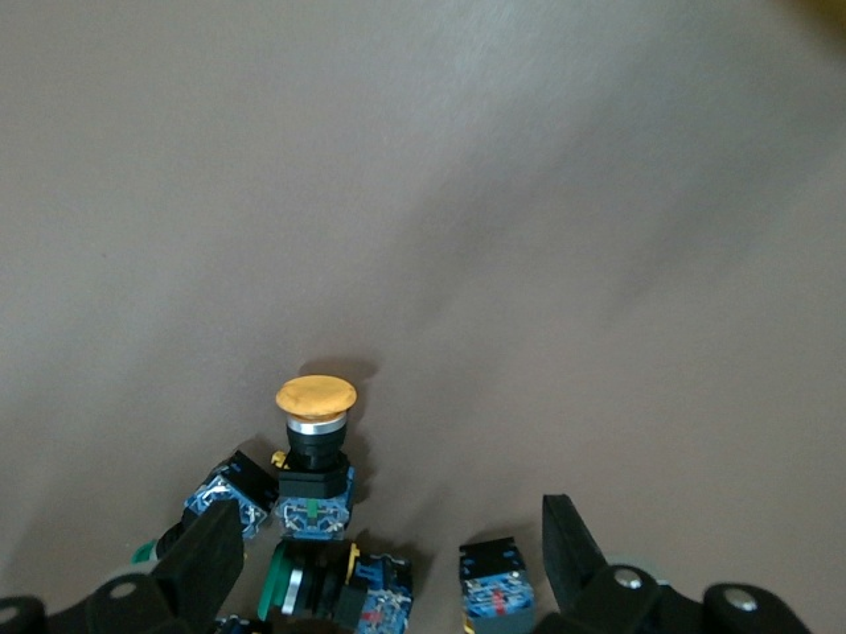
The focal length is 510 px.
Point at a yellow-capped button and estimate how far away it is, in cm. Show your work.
Pixel: (315, 398)
Edges: (277, 394), (356, 400)
Size in pixels = √((356 − 277)² + (400 − 394)²) = 79 px
Real size ≈ 3.7 cm
Distance = focal length × real size ÷ size in pixels = 510 × 3.7 ÷ 79 = 23.9 cm
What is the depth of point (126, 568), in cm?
29.1
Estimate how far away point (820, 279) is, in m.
0.257
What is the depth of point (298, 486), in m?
0.248
